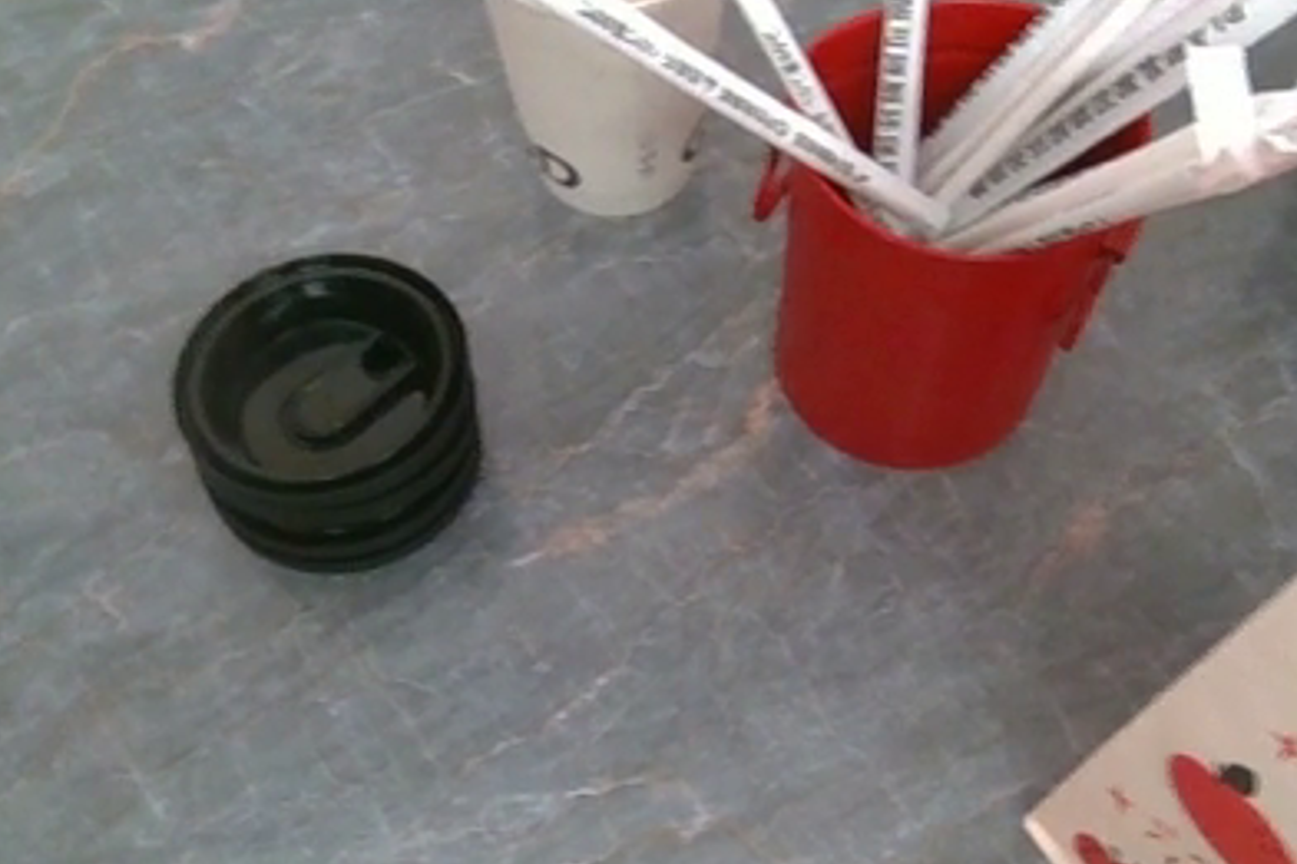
> In a mirror-image copy of the picture, is the cup farther left than the lid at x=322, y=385?
(a) no
(b) yes
(b) yes
> A point further along the ray from the cup past the lid lies on which side of the lid, right or left?
(a) right
(b) left
(b) left
